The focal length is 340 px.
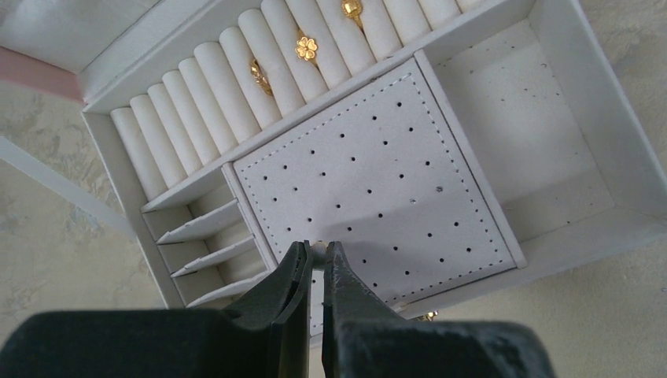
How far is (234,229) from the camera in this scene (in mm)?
213

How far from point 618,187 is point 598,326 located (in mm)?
105

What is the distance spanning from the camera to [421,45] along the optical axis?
137 millimetres

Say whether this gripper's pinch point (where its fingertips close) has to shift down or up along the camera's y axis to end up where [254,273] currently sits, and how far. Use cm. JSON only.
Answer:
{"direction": "down", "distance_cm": 2.7}

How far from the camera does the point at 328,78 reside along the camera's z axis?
16.0 centimetres

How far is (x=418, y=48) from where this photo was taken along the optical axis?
0.451 feet

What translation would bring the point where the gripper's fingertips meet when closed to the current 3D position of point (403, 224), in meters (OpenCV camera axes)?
(0.037, -0.011, 0.001)

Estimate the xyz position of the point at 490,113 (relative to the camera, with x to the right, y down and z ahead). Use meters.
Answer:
(0.073, -0.038, 0.162)

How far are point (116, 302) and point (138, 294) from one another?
0.029 metres

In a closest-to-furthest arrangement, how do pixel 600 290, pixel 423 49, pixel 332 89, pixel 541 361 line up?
pixel 541 361, pixel 423 49, pixel 332 89, pixel 600 290

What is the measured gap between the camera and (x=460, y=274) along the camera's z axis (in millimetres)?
143

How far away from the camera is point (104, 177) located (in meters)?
0.299

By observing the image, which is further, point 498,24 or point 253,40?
point 253,40

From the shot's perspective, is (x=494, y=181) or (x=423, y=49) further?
(x=494, y=181)

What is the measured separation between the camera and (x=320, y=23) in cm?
15.7

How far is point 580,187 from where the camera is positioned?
0.154 m

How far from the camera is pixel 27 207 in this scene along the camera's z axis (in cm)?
33.4

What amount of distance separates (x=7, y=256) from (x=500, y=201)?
0.469m

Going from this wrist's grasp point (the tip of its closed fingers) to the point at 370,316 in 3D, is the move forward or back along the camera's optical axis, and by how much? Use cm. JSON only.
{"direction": "back", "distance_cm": 11.5}

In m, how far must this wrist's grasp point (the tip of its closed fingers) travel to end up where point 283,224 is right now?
0.029

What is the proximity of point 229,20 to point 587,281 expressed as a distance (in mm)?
246

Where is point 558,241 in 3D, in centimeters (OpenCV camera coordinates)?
(9.5, 2.1, 14.4)

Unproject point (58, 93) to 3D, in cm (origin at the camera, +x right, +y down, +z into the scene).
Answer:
(-14.8, -5.2, 17.7)

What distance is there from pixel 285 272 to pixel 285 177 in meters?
0.071

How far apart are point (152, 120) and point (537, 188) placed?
207 millimetres

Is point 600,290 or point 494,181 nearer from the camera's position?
point 494,181

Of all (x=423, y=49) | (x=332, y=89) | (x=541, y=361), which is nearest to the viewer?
(x=541, y=361)
